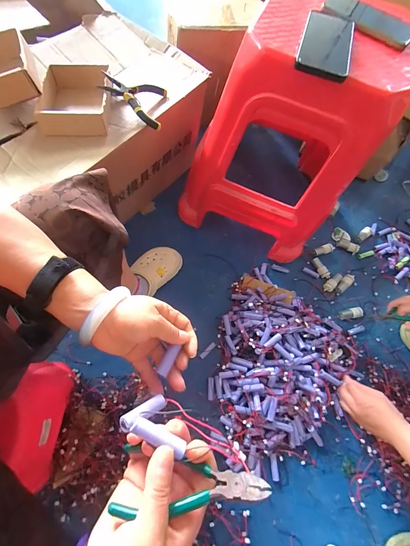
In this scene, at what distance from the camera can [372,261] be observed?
0.898m

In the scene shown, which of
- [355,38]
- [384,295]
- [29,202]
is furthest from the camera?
[384,295]

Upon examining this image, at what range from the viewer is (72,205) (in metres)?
0.321

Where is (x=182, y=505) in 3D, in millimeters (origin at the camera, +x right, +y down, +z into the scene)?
(-20, 183, 237)

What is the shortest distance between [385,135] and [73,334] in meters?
0.770

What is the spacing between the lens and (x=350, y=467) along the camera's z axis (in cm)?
69.8

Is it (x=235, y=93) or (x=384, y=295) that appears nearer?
(x=235, y=93)

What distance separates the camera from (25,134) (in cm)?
49.4

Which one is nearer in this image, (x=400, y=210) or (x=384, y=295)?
(x=384, y=295)

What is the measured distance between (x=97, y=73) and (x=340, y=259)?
83.0 cm

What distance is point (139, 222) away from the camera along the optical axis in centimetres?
82.2

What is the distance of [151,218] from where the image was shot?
83.2 cm

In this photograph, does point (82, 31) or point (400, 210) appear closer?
point (82, 31)

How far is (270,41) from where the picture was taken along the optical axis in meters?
0.409

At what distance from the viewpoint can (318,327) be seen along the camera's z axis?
764 mm

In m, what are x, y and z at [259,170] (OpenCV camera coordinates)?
(0.186, -0.359, 0.917)

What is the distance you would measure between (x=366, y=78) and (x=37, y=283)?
54.5 cm

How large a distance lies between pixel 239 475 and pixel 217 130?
0.562 m

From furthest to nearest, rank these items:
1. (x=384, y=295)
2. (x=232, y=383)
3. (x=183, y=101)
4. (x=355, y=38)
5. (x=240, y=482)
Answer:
(x=384, y=295), (x=232, y=383), (x=183, y=101), (x=355, y=38), (x=240, y=482)

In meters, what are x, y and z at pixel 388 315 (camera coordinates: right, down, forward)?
(0.414, 0.091, 0.667)

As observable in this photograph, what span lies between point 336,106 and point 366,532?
0.861 meters

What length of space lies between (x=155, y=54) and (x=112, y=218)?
1.810 ft

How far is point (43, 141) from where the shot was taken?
0.494m
